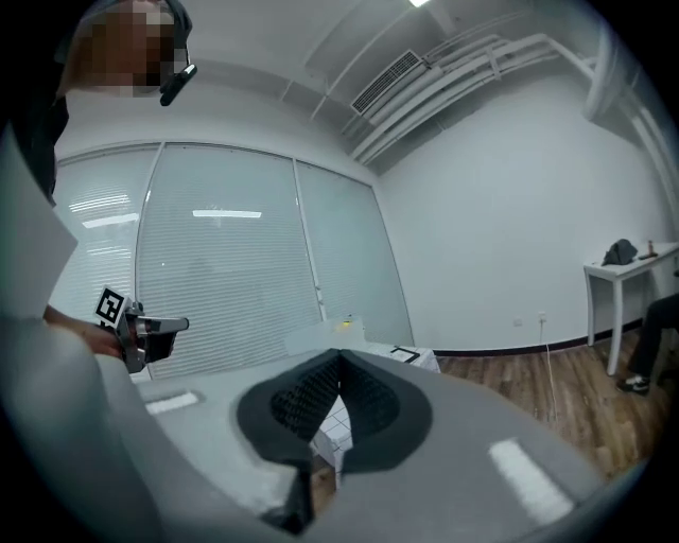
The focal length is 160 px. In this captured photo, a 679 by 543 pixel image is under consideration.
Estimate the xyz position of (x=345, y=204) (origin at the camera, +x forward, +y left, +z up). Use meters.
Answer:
(1.531, -0.051, 0.670)

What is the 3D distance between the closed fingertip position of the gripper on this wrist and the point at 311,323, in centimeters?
101.8

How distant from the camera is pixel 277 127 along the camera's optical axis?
3.963 feet

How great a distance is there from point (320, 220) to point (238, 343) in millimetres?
1068

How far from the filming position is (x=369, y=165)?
6.625 feet

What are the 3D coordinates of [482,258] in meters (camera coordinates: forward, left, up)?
(1.254, -1.380, 0.124)

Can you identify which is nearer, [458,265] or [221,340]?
[221,340]

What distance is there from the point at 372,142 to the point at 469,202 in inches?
52.20

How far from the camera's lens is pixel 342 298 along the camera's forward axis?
1.252 m

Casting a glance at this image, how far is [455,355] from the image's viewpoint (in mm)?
1573

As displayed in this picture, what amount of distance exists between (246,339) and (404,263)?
70.93 inches

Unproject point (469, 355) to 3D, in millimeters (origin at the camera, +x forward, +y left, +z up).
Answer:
(1449, -1520, -1000)

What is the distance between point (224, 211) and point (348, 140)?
1.967 metres

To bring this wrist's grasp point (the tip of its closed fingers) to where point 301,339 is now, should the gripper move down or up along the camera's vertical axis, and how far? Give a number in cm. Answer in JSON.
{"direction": "down", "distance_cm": 31.1}

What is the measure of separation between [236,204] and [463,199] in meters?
2.009

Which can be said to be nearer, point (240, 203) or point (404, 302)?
point (240, 203)

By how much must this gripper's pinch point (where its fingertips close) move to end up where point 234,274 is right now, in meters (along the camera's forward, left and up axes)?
(0.724, 0.602, 0.035)

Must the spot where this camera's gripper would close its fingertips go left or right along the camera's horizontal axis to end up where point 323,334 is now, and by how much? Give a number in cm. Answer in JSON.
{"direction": "left", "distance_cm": 9.4}

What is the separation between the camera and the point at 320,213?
51.72 inches

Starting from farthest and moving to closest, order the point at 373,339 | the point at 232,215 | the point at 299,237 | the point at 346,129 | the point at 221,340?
the point at 346,129 > the point at 373,339 > the point at 299,237 > the point at 232,215 > the point at 221,340

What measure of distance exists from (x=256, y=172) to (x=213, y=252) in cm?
70.4

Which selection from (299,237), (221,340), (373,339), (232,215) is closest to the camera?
(221,340)

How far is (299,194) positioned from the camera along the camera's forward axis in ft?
3.986

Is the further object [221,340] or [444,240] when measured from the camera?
[444,240]

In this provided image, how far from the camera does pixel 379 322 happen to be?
1449mm

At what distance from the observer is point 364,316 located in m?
1.354

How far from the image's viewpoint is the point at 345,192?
1.581 meters
